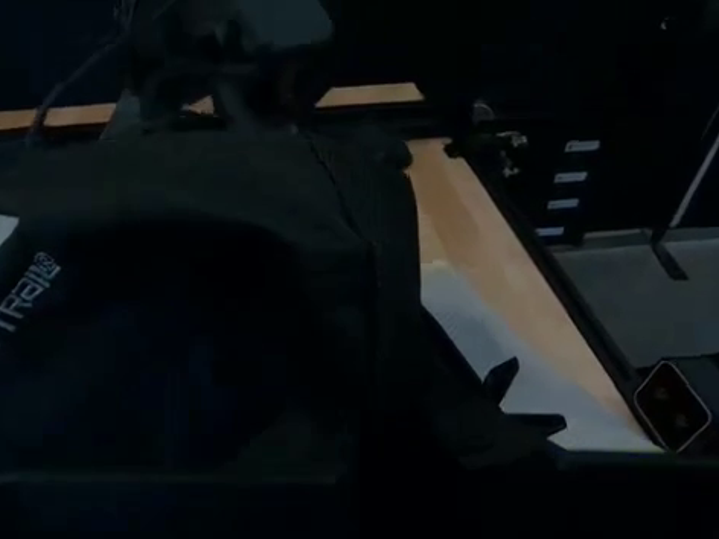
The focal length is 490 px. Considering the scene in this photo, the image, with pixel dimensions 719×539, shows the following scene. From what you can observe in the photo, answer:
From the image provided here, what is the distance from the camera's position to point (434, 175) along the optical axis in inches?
22.57

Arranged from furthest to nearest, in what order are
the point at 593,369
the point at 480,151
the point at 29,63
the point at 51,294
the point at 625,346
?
the point at 625,346
the point at 29,63
the point at 480,151
the point at 593,369
the point at 51,294

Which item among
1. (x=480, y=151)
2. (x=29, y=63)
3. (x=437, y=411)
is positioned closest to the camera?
(x=437, y=411)

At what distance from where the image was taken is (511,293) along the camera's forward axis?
1.413 feet

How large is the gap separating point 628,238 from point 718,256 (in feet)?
1.00

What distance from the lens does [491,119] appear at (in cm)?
63.7

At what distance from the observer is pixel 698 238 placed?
1.98 metres

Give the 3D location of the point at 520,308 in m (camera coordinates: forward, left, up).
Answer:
(0.417, -0.131, -0.032)

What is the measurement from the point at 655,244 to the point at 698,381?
1.89 meters

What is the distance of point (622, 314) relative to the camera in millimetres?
1657

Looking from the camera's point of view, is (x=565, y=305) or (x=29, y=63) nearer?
(x=565, y=305)

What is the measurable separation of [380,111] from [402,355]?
0.62 metres

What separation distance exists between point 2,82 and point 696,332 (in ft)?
6.80

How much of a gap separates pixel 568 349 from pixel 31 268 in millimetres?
372

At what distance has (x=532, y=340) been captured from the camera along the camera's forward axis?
1.286 ft

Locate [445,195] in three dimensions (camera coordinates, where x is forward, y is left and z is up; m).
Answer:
(0.543, -0.091, 0.080)

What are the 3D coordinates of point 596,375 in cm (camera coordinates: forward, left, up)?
(36.8, -16.9, -7.6)

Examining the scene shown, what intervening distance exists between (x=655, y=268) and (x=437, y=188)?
160.7 centimetres

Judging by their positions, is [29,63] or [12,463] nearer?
[12,463]

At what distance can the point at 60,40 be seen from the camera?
107.3 centimetres

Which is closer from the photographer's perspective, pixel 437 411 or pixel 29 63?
pixel 437 411

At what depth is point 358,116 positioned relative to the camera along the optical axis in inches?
25.67

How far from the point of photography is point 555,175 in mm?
698
